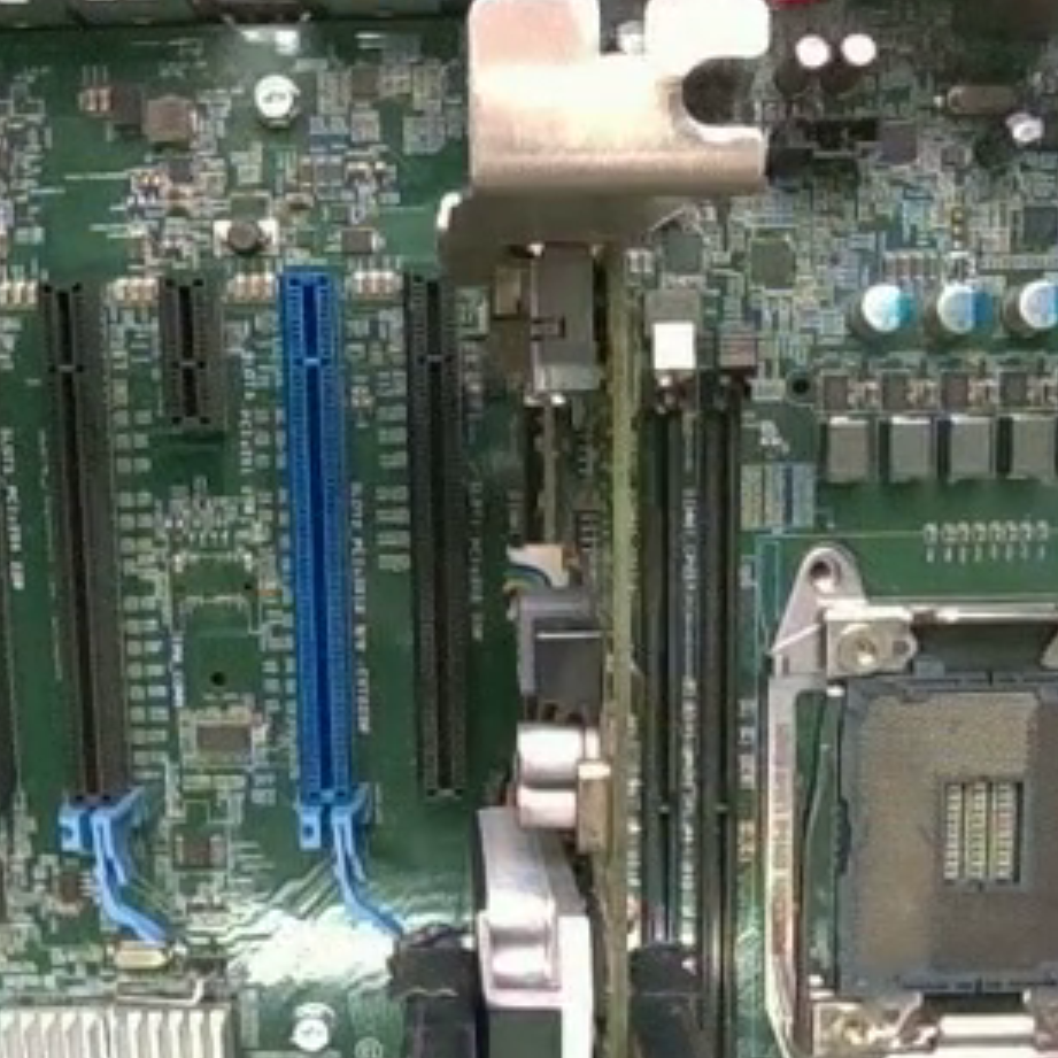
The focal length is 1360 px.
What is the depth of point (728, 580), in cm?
23.4
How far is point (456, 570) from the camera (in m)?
0.233
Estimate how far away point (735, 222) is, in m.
0.229
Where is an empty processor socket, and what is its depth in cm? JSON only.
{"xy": [980, 808], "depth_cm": 24.1}
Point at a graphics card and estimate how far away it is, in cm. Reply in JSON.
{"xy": [566, 773], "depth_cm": 14.3}
